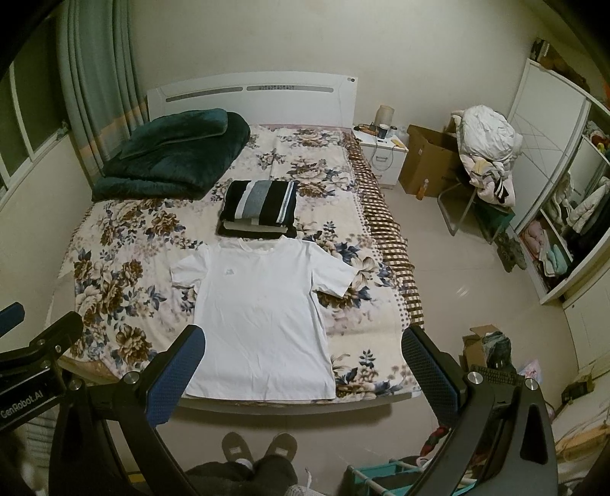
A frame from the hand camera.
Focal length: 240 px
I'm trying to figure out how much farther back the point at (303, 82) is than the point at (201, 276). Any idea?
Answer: 0.71 metres
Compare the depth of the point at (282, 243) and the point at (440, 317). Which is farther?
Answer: the point at (440, 317)
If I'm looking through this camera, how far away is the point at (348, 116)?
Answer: 1.73 metres
